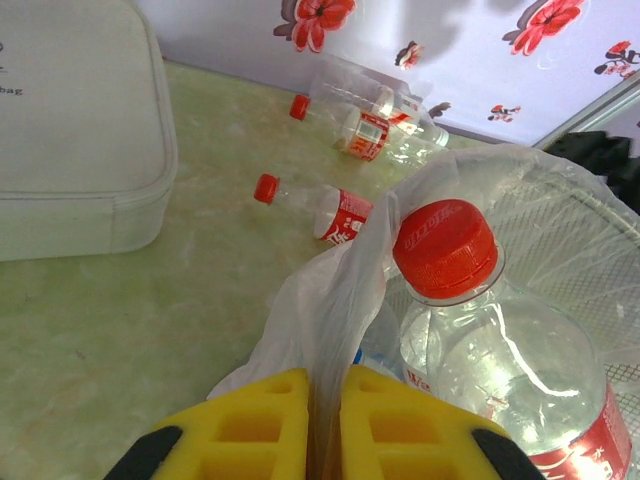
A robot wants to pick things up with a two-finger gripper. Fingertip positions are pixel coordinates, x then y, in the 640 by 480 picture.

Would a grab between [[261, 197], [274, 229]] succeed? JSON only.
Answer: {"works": false, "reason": "finger_hits_object"}

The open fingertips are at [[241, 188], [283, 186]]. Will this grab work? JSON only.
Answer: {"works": true}

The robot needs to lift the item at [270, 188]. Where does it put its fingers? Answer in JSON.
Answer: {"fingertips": [[245, 186], [281, 200]]}

